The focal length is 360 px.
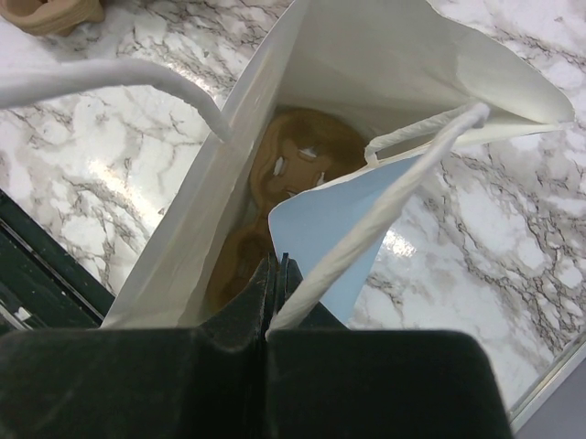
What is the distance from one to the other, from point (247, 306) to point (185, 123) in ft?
1.156

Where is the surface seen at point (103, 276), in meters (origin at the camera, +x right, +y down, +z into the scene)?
(-0.217, 0.063, 0.404)

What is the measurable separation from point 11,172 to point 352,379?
52.0 cm

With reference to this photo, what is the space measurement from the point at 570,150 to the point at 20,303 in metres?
0.628

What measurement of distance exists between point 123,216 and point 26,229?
124mm

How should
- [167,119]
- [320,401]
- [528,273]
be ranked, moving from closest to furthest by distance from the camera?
[320,401] < [528,273] < [167,119]

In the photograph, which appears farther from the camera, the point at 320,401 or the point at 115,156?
the point at 115,156

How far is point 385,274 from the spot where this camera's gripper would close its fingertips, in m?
0.253

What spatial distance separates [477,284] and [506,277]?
0.031m

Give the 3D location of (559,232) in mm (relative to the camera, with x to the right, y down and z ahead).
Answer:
(271, 12, 364)

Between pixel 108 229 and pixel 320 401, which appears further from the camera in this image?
pixel 108 229

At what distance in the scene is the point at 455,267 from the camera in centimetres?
37.2

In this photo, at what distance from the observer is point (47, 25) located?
36.2 centimetres

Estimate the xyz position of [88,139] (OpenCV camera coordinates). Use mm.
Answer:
(-239, -95, 411)

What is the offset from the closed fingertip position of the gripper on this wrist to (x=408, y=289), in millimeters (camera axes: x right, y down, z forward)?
(125, 52, 227)

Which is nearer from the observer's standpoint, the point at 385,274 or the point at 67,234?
the point at 385,274

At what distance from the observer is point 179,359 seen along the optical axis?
3.4cm

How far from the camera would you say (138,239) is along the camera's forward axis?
15.81 inches

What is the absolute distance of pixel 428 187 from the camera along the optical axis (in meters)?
0.377

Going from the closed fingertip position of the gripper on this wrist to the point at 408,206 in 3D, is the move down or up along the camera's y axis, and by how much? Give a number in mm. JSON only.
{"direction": "up", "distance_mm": 36}

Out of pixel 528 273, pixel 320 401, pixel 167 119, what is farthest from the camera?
pixel 167 119

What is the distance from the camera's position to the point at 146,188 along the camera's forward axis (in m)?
0.403

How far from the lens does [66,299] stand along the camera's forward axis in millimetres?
409

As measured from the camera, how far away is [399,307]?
0.376 m

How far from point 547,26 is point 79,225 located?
1.816 ft

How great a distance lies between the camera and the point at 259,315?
89 millimetres

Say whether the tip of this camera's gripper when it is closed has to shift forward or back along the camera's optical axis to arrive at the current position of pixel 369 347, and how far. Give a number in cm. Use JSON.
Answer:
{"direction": "back", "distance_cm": 11.6}
